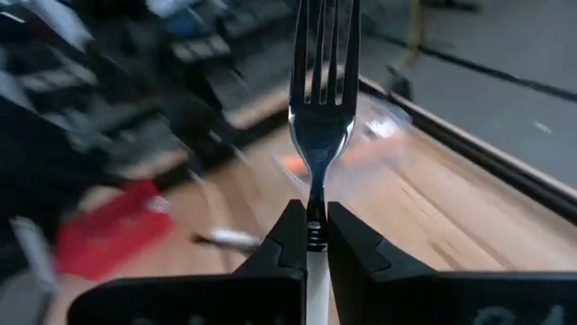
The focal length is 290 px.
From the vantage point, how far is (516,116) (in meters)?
1.603

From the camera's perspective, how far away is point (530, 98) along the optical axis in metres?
1.660

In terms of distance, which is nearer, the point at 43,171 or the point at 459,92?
the point at 43,171

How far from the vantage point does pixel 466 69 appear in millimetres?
2055

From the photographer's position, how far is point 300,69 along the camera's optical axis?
9.4 cm

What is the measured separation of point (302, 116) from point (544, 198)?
0.401 meters

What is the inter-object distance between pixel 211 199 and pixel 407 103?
430 mm

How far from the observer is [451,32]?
8.201 feet

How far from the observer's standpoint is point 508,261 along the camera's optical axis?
1.059ft

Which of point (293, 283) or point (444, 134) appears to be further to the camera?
point (444, 134)

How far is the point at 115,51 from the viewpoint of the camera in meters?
0.247

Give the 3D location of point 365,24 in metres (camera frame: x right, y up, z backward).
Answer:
(0.805, 1.540, -3.269)

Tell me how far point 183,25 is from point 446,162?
0.403 metres

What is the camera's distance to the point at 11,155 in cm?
51.4

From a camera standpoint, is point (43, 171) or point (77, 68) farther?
point (43, 171)

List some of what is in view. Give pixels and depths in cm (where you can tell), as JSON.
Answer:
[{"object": "tines", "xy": [333, 65], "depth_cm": 9.3}, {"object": "white-handled fork", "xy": [322, 100], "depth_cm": 9.4}, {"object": "white handle", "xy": [315, 284]}]

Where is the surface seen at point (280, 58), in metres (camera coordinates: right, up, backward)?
(-0.151, 1.180, -3.324)

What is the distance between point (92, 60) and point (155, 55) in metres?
0.049
